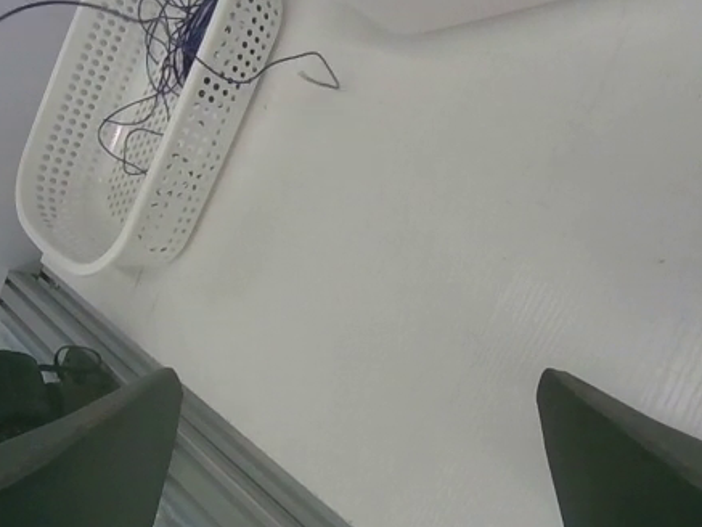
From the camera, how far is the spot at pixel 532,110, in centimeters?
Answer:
44.3 centimeters.
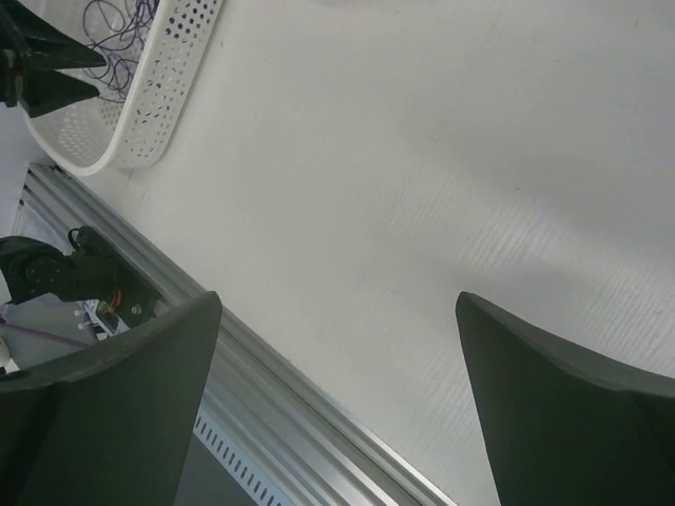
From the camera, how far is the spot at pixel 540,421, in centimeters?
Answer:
8.8 centimeters.
